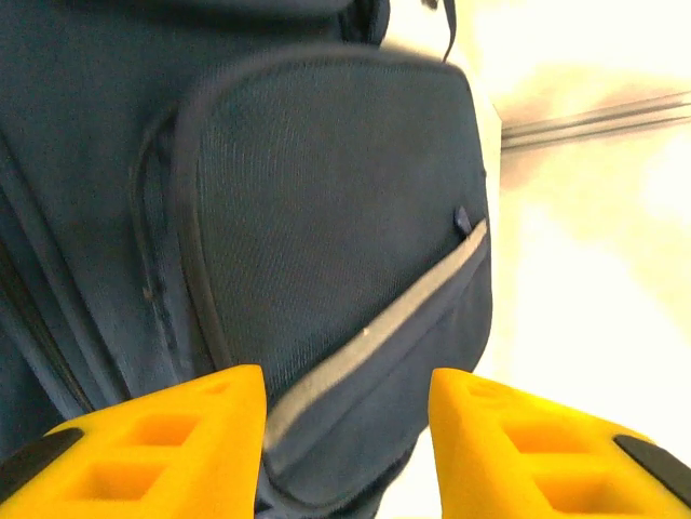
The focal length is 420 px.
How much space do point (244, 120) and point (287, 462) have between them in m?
0.102

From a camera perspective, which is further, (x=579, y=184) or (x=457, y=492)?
(x=579, y=184)

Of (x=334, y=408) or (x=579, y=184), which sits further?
(x=579, y=184)

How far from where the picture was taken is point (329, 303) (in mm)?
150

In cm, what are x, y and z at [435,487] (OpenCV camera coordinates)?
(10.1, 25.2, 46.1)

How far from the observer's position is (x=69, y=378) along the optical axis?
114 millimetres

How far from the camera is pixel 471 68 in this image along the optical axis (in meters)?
0.607

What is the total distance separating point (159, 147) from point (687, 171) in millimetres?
729

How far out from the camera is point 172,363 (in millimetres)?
122

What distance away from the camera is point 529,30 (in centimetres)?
52.7

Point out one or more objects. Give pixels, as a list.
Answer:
- navy mesh pocket (324,216)

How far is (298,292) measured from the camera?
13.7 centimetres

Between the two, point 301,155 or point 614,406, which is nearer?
point 301,155

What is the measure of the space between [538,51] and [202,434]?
64.2cm

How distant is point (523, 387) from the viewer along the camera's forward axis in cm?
64.9

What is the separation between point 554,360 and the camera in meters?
0.633

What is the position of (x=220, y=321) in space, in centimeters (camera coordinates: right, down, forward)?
(-3.3, 1.7, 11.4)

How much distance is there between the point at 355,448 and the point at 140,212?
0.114 m
